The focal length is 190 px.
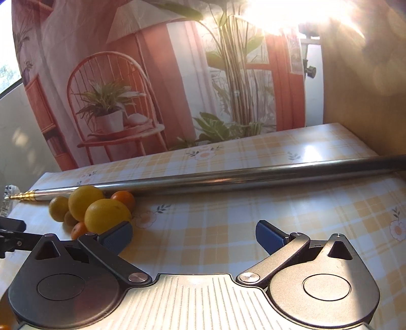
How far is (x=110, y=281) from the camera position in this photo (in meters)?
0.050

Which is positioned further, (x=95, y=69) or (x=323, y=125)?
(x=95, y=69)

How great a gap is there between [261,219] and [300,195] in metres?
0.062

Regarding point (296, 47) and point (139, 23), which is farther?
point (139, 23)

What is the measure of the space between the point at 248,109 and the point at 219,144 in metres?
0.265

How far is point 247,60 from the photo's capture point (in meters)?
0.465

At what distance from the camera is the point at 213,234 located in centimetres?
20.0

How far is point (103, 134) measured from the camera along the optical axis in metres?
0.731

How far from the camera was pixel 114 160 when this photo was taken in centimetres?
80.7

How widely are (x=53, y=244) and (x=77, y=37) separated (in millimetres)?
784

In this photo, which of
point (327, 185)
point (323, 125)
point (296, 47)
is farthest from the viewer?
point (296, 47)

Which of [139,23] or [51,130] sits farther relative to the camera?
[51,130]

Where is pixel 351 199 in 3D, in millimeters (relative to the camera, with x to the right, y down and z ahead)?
(197, 27, 177)

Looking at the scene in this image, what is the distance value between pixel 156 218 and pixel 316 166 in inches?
8.67

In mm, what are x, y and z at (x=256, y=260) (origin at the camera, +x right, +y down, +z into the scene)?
(58, 79, 162)

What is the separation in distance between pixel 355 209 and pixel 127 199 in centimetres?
29.6

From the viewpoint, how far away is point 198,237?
202mm

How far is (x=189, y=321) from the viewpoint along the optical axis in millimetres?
38

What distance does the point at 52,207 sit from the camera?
254mm

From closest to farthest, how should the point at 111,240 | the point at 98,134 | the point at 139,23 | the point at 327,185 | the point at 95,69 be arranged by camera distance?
the point at 111,240, the point at 327,185, the point at 139,23, the point at 95,69, the point at 98,134

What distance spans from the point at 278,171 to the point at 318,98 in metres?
0.568

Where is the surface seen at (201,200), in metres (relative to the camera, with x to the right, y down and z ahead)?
(0.009, 0.030, 0.250)

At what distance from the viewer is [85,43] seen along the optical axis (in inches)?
18.94
